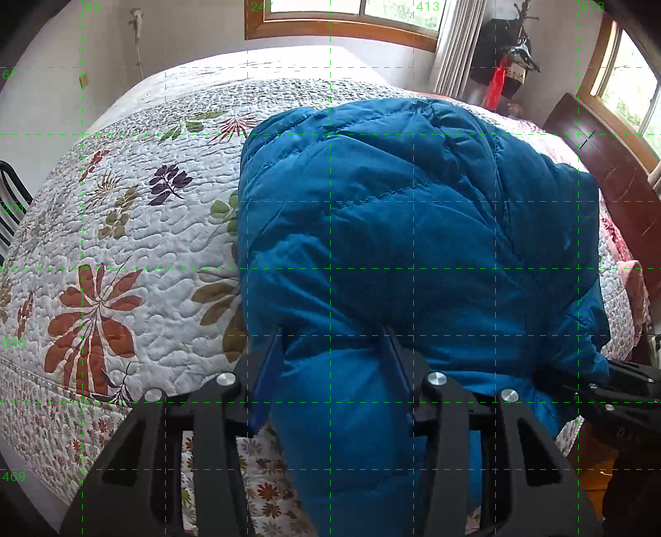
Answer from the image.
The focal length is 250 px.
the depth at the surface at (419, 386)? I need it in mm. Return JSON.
{"answer_mm": 74}
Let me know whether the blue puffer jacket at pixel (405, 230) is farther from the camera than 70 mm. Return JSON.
{"answer": true}
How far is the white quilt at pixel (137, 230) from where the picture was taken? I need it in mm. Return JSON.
{"answer_mm": 220}
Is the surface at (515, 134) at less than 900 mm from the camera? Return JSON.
{"answer": true}
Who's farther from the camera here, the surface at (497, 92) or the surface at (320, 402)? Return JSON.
{"answer": "surface at (497, 92)"}
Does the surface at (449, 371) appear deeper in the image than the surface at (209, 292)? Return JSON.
{"answer": false}
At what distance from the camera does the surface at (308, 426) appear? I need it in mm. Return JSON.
{"answer_mm": 95}
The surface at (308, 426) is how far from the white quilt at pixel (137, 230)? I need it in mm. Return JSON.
{"answer_mm": 268}
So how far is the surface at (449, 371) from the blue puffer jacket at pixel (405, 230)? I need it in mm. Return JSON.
{"answer_mm": 73}
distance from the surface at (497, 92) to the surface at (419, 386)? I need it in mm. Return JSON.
{"answer_mm": 2415}
